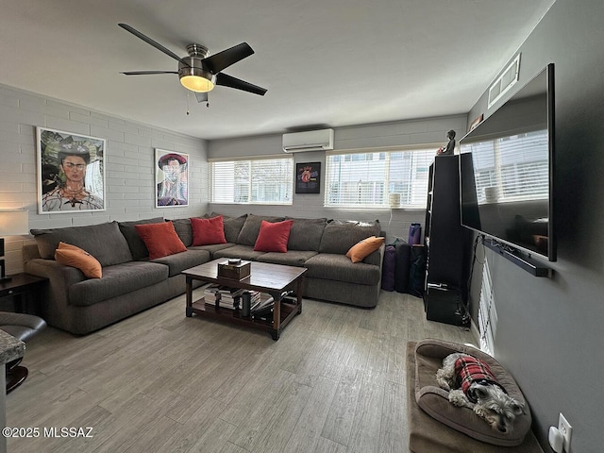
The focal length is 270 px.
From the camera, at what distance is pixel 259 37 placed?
185cm

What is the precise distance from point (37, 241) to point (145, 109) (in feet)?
6.16

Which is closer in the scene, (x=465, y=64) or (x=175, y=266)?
(x=465, y=64)

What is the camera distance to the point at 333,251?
151 inches

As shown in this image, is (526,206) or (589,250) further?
(526,206)

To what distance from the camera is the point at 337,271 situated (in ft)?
10.5

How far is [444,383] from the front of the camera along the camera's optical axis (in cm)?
151

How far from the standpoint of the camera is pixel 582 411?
104 cm

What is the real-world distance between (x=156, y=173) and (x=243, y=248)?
184 cm

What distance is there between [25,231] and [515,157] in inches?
152

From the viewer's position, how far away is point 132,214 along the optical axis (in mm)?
3979

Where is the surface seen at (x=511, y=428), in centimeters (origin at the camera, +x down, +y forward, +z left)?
(90, 120, -93)

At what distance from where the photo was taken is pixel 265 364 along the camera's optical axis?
2.06m

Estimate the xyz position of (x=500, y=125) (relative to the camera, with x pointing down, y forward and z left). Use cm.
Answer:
(-57, 150, -111)

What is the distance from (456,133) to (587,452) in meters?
3.44

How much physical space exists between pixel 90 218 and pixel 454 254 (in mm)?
4400

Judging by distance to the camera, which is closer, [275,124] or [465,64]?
[465,64]

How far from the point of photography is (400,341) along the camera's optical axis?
95.8 inches

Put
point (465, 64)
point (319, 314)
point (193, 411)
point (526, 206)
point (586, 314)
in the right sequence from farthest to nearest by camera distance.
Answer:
1. point (319, 314)
2. point (465, 64)
3. point (193, 411)
4. point (526, 206)
5. point (586, 314)

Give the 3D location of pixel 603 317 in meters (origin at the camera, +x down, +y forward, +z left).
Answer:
(0.33, 0.97, -1.09)

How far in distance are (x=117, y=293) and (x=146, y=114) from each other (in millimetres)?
2357

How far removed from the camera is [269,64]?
2215 millimetres

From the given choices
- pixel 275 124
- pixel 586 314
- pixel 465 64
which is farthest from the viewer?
pixel 275 124
